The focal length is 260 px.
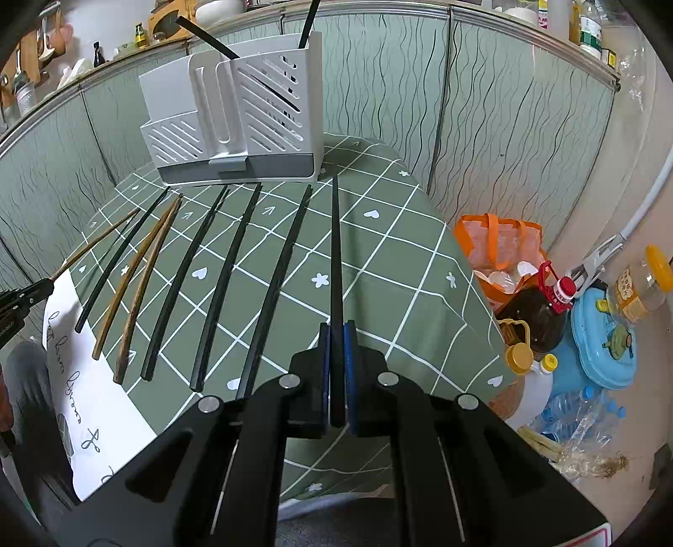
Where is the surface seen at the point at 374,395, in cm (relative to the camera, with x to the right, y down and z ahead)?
(1.3, 4.1, 7.7)

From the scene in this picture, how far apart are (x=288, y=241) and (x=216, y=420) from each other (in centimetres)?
18.8

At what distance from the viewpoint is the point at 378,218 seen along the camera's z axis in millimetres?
257

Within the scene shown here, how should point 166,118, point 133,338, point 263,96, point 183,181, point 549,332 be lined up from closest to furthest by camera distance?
point 133,338
point 263,96
point 166,118
point 183,181
point 549,332

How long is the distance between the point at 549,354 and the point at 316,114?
1.947 feet

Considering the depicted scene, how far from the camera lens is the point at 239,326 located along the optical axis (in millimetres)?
181

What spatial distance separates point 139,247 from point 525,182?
31.59 inches

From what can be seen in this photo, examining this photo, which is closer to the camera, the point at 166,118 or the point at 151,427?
the point at 151,427

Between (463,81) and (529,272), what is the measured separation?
1.544ft

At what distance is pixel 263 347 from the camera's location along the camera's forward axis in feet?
0.558

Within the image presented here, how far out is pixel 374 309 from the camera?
0.186 meters

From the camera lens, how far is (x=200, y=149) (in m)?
0.273

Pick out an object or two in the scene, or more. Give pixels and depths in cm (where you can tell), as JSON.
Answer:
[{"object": "blue pot lid", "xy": [605, 337]}, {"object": "black chopstick", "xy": [335, 244]}, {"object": "orange bag", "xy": [500, 240], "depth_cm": 51.7}, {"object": "white slotted utensil holder", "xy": [235, 126], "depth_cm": 24.5}]

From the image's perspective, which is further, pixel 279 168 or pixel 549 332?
pixel 549 332

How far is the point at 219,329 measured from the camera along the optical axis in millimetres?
179

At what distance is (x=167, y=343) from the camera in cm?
16.9

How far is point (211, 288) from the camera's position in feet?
0.662

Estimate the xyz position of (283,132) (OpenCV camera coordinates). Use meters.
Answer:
(-0.055, -0.149, 0.250)
